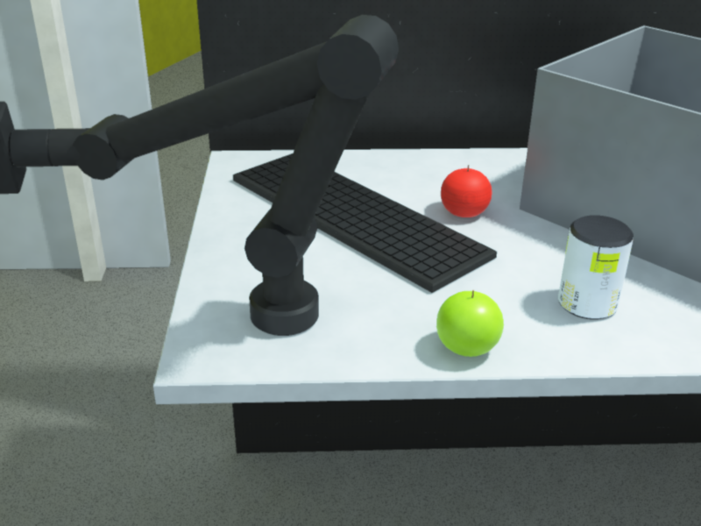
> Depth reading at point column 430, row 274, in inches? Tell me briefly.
42 inches.
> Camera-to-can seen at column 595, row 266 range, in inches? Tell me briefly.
Its depth is about 38 inches.
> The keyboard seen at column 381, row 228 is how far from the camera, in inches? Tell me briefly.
46 inches from the camera.
